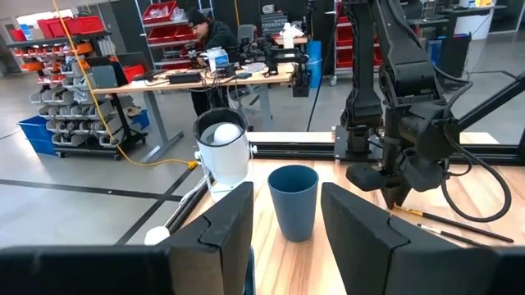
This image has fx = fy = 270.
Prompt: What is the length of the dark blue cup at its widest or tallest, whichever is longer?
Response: I'd say 13.5 centimetres.

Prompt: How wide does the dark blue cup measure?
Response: Approximately 6.8 centimetres.

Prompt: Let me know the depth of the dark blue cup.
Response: The camera is 48.1 centimetres from the dark blue cup.

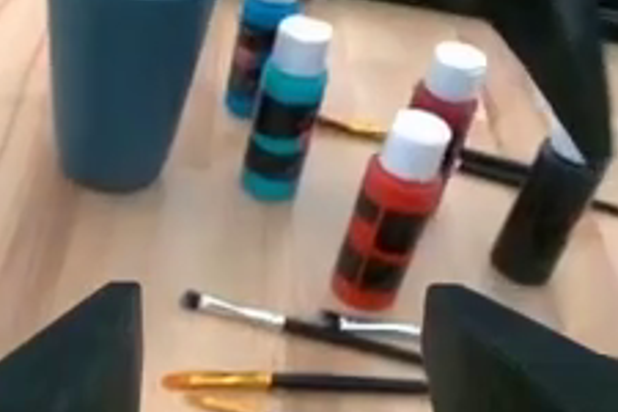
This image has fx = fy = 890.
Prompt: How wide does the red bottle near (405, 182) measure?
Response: Approximately 3.1 centimetres.

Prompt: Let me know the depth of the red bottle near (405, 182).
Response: The camera is 38.5 centimetres from the red bottle near (405, 182).

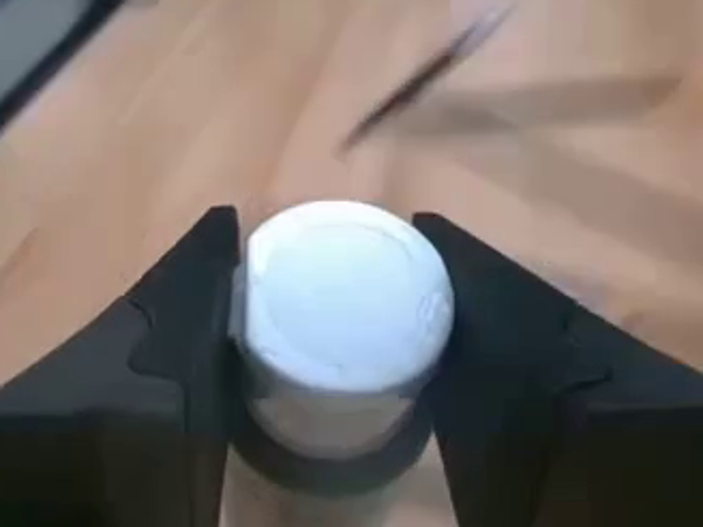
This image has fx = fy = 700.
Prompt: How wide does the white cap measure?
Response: Approximately 2.7 centimetres.

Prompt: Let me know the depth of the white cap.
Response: The camera is 8.4 centimetres from the white cap.

